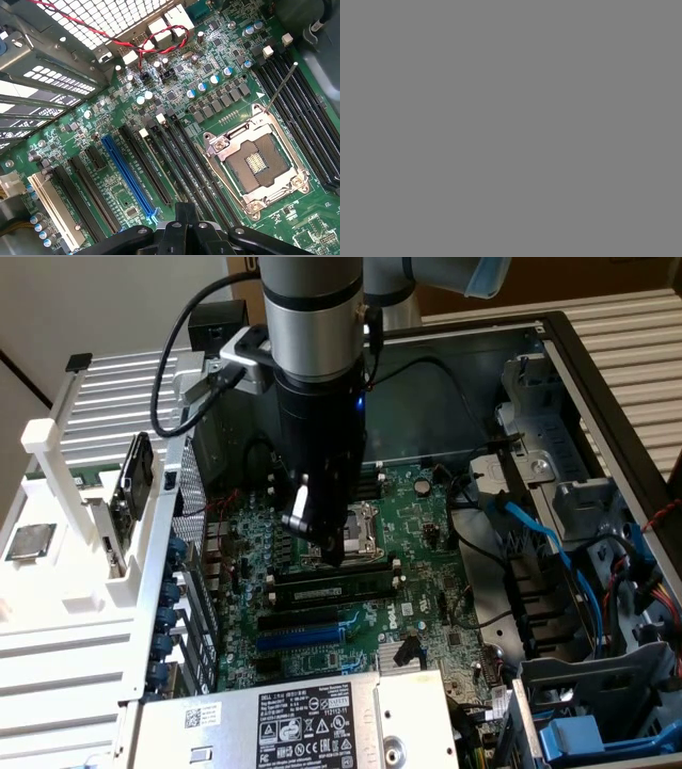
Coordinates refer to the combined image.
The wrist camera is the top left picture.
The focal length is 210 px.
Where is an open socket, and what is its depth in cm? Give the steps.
Pixel: (261, 161)
Endpoints: (235, 127), (277, 200)
Size in pixels = √((277 - 235)² + (200 - 127)²) = 84 px
Actual size ≈ 8.3 cm
Distance from the camera = focal length · actual size / size in pixels = 210 · 8.3 / 84 = 20.8 cm
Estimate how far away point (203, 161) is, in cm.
20.7
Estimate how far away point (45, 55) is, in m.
0.116
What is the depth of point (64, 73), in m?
0.143
